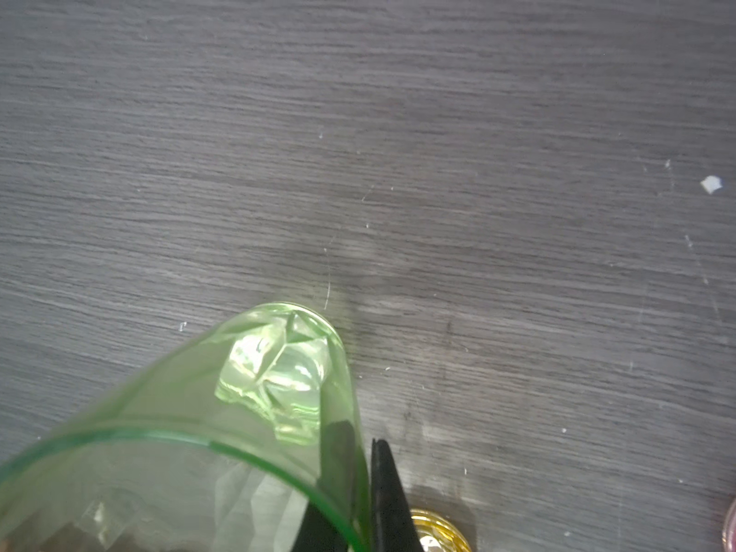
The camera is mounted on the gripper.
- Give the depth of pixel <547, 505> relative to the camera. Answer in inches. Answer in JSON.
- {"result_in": 5.7}
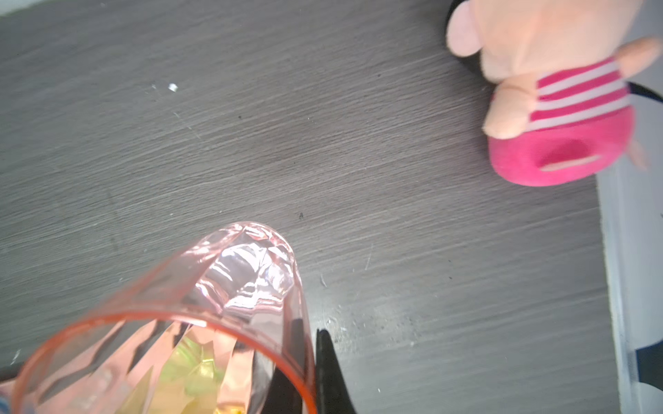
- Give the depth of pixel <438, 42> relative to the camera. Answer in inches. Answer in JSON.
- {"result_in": 8.7}
